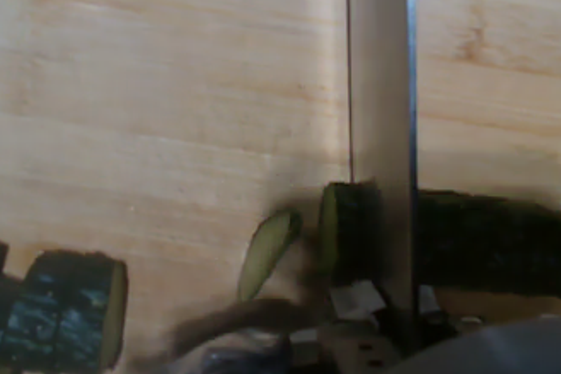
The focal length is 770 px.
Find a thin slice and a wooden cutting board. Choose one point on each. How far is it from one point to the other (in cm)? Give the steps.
Thin slice: at (278, 231), depth ≈ 24.7 cm
Wooden cutting board: at (89, 58), depth ≈ 25.0 cm
Gap in the image plane ≈ 8.3 cm
Depth gap = 25.0 - 24.7 = 0.3 cm
Straight-line distance = sqrt(gap in the image plane^2 + depth gap^2) = sqrt(8.3^2 + 0.3^2) = 8.3 cm
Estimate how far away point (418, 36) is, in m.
0.251
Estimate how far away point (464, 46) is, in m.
0.251
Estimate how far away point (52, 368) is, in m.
0.223
